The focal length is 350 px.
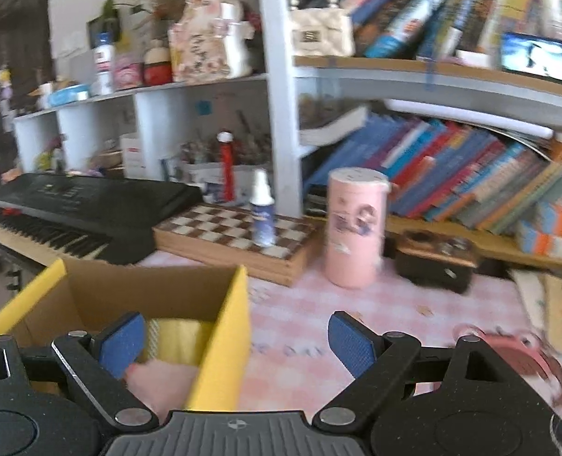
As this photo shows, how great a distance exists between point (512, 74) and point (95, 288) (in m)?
0.654

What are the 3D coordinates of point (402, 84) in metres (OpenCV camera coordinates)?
(0.254, -0.289, 0.633)

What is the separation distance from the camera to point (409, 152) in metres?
0.581

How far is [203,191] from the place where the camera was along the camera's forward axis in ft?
2.685

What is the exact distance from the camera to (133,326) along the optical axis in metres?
0.102

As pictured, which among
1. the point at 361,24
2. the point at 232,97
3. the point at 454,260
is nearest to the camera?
the point at 454,260

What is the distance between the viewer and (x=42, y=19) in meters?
1.082

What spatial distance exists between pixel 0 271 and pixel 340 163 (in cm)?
244.4

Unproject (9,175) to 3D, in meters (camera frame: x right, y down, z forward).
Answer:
(-1.395, -0.286, 1.387)

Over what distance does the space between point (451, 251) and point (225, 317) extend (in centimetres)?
36.8

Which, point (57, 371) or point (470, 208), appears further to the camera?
point (470, 208)

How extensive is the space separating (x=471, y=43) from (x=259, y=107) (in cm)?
54.6

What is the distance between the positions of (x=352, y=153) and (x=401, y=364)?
1.941ft

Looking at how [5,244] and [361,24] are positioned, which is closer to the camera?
[361,24]

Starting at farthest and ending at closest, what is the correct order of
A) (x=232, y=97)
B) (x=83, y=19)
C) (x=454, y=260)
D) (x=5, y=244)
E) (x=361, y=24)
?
(x=83, y=19), (x=232, y=97), (x=5, y=244), (x=361, y=24), (x=454, y=260)

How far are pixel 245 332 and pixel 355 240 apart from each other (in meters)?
0.202

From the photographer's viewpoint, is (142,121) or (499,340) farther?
(142,121)

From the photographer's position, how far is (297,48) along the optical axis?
0.521 metres

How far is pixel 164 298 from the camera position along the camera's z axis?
14.28 inches

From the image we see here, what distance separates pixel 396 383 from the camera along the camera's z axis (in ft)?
0.217

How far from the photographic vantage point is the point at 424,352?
0.270 feet

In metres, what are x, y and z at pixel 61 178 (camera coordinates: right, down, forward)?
(-0.685, -0.163, 0.925)

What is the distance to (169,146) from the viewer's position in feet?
2.876
